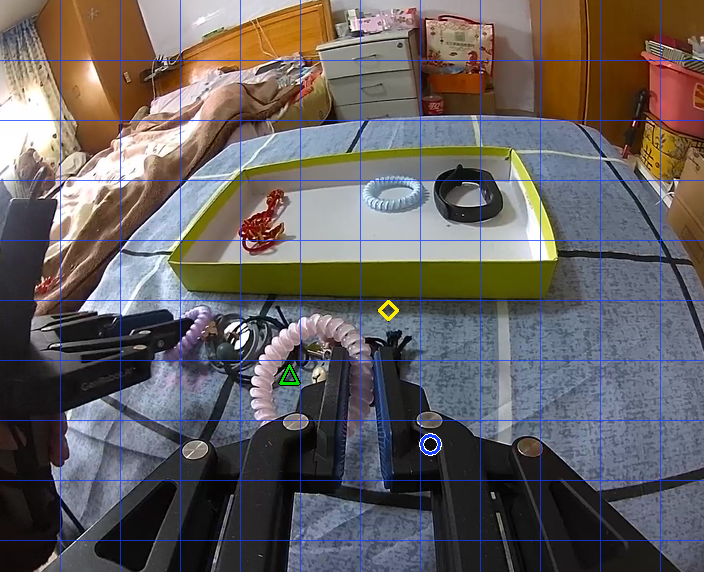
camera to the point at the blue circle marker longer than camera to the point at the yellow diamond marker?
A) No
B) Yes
A
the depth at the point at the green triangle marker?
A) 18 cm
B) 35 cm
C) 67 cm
A
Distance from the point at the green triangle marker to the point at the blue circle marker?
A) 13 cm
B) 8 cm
A
